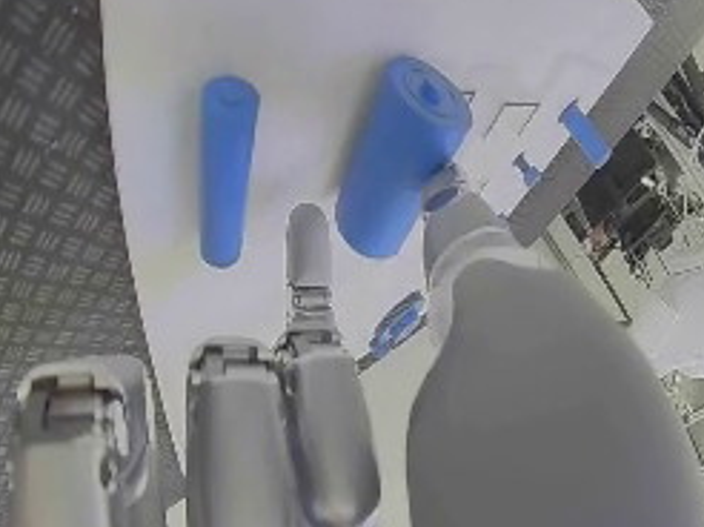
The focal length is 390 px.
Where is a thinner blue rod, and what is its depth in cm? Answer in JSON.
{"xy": [227, 164], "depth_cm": 9.0}
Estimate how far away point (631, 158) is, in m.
1.55
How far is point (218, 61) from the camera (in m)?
0.08
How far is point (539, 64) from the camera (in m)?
0.19
